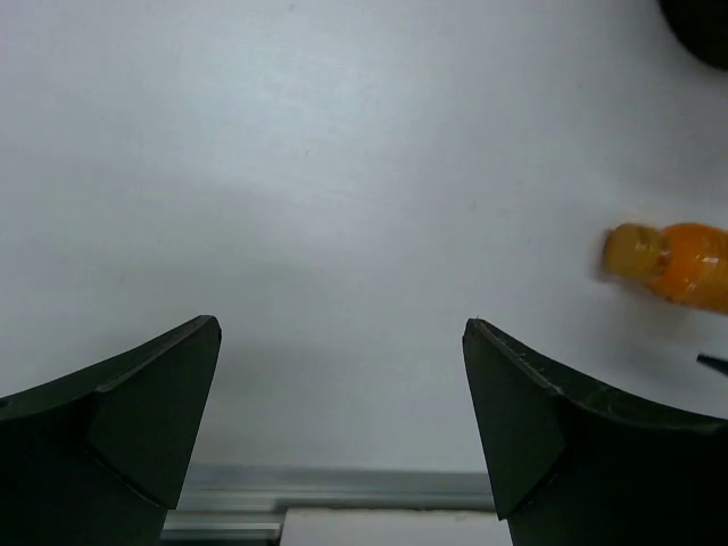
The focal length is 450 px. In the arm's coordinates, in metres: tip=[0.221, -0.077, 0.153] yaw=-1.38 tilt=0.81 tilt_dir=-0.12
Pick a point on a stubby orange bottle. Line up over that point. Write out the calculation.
Stubby orange bottle: at (678, 261)
Spot straight below the gripper: (280, 276)
Gap right in the picture ≈ 0.270 m
Gap up in the picture ≈ 0.008 m
Picture right, in the arm's axes = (cos(yaw), sin(yaw)) = (cos(-1.38), sin(-1.38)) = (0.190, -0.982)
Picture up, in the arm's axes = (-sin(yaw), cos(yaw)) = (0.982, 0.190)
Move = gap right × picture right + gap up × picture up = 0.270 × (0.190, -0.982) + 0.008 × (0.982, 0.190) = (0.059, -0.264) m
New position = tip + move = (0.221, -0.077) + (0.059, -0.264) = (0.280, -0.341) m
Distance to move = √(0.059² + (-0.264)²) = 0.271 m
Lined up to begin with (within 0.02 m)? 0.271 ≥ 0.02, so no
